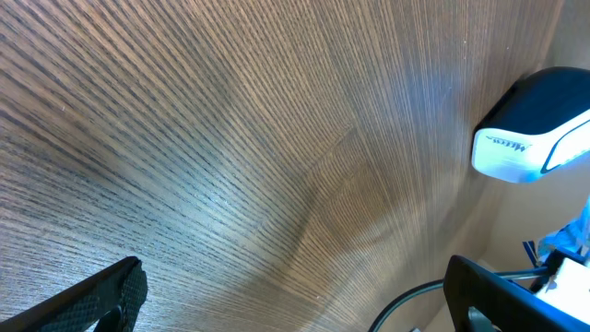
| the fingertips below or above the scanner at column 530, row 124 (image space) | Below. |
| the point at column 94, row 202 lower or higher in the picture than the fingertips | Higher. |
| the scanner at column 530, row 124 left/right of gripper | Right. |
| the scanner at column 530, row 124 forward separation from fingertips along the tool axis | 192 mm. |
